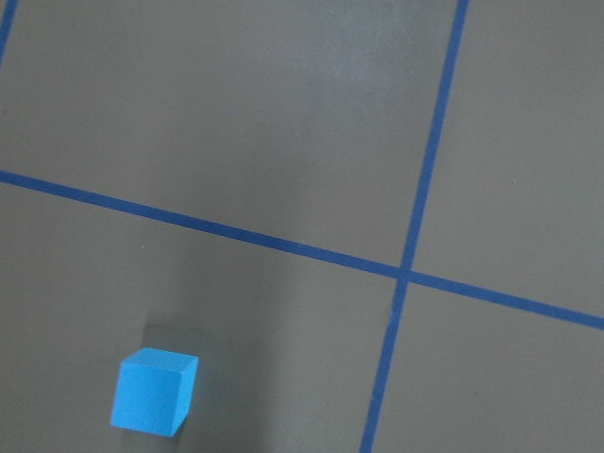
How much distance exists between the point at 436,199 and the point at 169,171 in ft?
0.790

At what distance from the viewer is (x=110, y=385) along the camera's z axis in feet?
1.254

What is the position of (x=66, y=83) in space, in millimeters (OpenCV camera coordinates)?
(-214, -128, 394)

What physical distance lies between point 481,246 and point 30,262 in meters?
0.402

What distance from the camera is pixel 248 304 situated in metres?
0.386

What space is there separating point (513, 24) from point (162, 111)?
0.331m

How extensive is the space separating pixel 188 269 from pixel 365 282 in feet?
0.518

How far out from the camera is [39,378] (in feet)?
1.252

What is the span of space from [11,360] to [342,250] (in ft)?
1.008

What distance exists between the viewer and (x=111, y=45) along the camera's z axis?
396 mm

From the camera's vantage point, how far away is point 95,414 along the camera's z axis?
1.250 ft

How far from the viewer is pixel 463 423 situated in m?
0.381

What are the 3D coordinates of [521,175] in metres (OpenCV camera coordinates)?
(0.197, -0.045, 0.392)

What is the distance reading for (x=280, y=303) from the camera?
0.386 m

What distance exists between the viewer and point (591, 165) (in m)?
0.392

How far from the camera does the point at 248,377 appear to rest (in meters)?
0.383

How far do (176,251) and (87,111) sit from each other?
0.151m

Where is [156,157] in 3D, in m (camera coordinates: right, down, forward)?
(-0.131, -0.061, 0.391)
